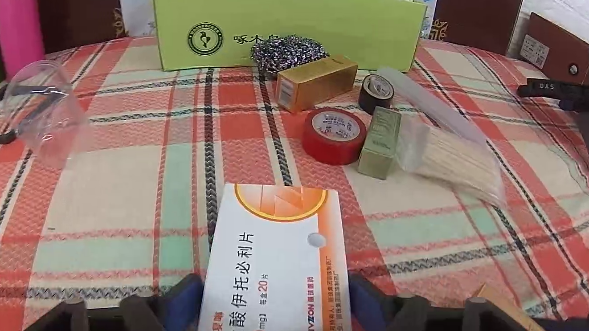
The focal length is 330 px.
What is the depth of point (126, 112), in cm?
25.9
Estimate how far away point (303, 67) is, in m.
0.268
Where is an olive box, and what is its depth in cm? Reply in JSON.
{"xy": [380, 142], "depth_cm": 21.9}
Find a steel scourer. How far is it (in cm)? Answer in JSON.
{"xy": [288, 48], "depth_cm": 28.2}
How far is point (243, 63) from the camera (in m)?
0.316
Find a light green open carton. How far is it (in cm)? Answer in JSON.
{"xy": [280, 26], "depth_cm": 29.0}
